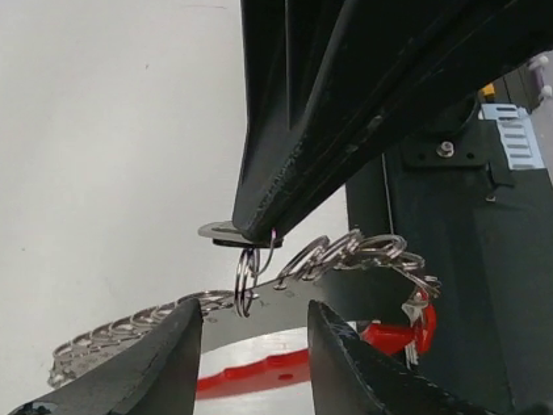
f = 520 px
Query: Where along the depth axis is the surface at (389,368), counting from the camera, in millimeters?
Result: around 94 mm
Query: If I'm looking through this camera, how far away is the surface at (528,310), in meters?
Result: around 0.369 m
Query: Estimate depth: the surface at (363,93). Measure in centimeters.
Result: around 10.6 cm
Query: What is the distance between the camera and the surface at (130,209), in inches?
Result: around 16.6 in
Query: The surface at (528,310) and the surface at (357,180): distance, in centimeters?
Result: around 16.4 cm
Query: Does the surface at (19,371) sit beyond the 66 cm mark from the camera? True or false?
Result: false
